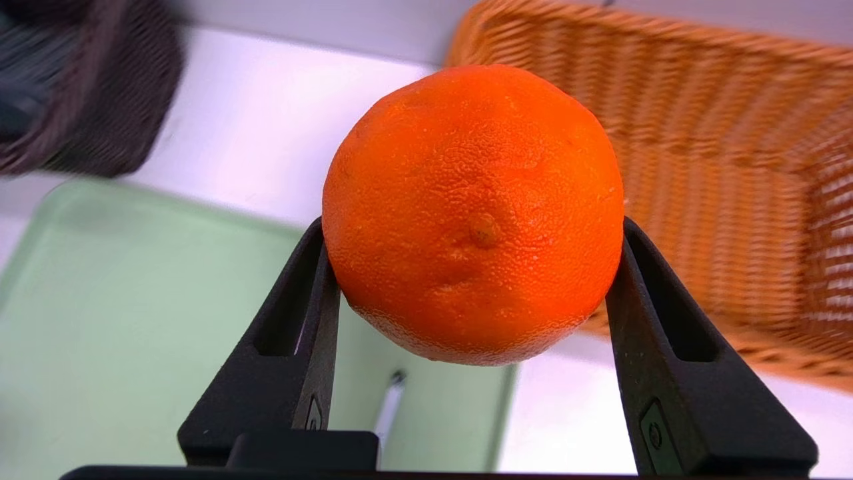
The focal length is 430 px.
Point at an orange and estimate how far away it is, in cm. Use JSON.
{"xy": [475, 209], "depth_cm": 7.8}
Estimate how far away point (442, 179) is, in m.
0.080
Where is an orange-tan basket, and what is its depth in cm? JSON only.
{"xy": [721, 104], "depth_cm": 28.4}
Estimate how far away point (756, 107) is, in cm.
27.9
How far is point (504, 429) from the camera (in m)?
0.283
